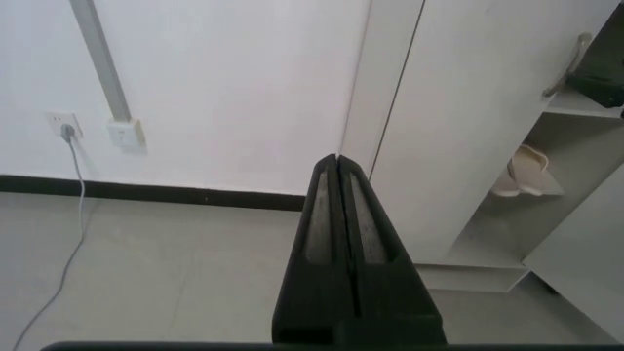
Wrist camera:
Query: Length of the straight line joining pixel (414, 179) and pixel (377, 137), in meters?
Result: approximately 0.143 meters
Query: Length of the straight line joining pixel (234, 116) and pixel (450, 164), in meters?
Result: approximately 0.574 meters
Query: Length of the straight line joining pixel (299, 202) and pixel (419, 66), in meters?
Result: approximately 0.696 meters
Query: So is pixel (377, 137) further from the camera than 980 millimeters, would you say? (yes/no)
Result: no
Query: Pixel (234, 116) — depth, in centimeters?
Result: approximately 88.4 centimeters
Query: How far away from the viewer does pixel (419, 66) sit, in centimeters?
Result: approximately 47.9 centimeters
